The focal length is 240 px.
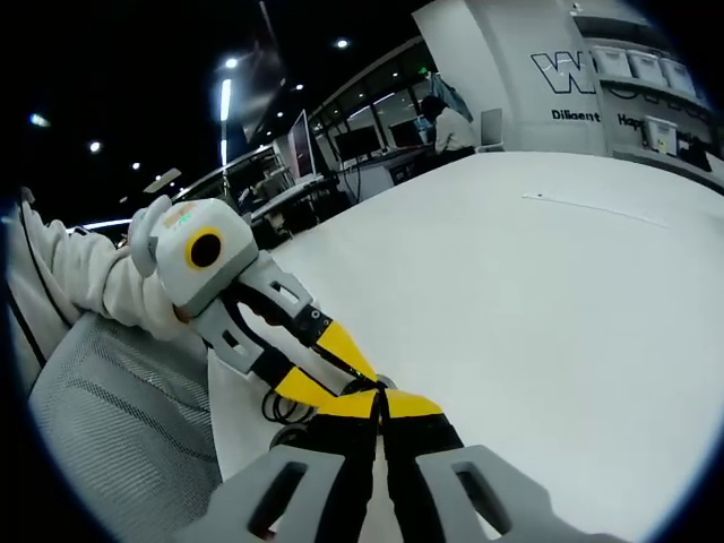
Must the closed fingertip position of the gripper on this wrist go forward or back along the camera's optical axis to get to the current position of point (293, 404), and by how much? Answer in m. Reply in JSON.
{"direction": "forward", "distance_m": 0.045}

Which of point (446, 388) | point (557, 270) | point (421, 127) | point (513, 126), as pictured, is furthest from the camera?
point (421, 127)

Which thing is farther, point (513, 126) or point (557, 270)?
point (513, 126)

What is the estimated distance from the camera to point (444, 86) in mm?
1604

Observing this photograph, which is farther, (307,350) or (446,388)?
(307,350)

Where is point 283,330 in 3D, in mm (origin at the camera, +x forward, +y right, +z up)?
(269, -105, -63)

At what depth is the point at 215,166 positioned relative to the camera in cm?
357.2

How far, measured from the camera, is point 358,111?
3.356 m

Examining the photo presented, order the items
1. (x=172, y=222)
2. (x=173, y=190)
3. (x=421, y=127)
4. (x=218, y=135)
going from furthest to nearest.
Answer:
(x=173, y=190)
(x=218, y=135)
(x=421, y=127)
(x=172, y=222)

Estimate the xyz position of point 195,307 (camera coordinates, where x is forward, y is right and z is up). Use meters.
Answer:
(0.133, -0.122, -0.020)

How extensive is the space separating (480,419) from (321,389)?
98mm

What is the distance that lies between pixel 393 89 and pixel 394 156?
6.442ft

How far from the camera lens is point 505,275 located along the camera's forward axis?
216 millimetres

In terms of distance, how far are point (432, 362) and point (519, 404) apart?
0.073 metres

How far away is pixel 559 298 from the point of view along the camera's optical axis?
0.535ft

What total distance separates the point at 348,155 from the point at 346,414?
262.2 centimetres

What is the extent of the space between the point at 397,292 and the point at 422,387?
12.2cm

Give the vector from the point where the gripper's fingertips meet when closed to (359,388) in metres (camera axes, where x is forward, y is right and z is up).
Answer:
(0.020, -0.012, -0.010)

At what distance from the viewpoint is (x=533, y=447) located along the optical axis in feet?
0.280

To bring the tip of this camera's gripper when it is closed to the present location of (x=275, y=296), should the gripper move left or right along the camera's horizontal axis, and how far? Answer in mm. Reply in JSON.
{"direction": "left", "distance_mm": 71}

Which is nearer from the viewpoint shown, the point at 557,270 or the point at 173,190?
the point at 557,270

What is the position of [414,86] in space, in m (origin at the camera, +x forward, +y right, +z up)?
(2.553, 0.610, 2.704)

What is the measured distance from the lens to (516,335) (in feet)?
0.510

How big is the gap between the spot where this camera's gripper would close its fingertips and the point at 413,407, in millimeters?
43

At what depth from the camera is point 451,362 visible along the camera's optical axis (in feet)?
0.527

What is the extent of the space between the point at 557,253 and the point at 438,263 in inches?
5.71

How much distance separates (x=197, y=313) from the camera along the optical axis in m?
0.139
